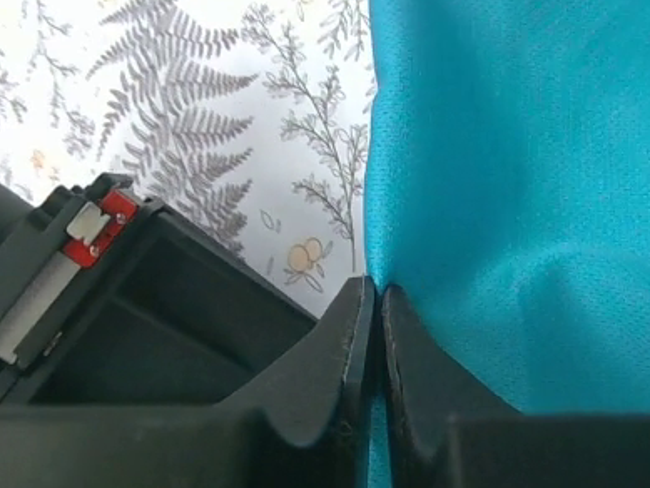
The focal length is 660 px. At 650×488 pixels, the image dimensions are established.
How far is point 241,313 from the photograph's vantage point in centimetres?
19.5

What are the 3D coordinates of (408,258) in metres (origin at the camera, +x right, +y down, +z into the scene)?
(0.020, 0.003, 0.152)

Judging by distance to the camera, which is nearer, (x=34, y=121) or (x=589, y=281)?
(x=589, y=281)

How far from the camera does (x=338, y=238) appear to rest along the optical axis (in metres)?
0.243

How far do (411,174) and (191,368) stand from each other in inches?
3.42

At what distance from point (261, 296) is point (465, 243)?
2.51 inches

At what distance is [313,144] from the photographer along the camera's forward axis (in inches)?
9.90

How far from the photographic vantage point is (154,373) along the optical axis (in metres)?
0.189

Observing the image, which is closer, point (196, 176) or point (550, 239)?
point (550, 239)

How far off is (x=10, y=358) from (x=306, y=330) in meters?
0.080

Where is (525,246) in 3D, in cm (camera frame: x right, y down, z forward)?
(5.5, 0.1, 17.5)

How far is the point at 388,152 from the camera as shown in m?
0.152

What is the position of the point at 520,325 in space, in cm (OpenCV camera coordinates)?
(5.2, 2.1, 17.1)

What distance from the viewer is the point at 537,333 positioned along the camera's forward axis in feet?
0.561

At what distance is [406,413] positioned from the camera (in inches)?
2.95

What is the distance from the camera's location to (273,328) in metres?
0.199

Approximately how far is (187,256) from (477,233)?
0.259ft

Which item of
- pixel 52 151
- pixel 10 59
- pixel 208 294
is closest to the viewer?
pixel 208 294

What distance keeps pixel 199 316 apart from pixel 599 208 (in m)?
0.115

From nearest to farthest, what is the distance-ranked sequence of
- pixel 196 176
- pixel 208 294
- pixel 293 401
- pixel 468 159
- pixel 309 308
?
pixel 293 401 < pixel 468 159 < pixel 208 294 < pixel 309 308 < pixel 196 176

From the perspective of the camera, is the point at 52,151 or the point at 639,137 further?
the point at 52,151

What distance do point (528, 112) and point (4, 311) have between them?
0.464ft

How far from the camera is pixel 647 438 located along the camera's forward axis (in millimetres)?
31
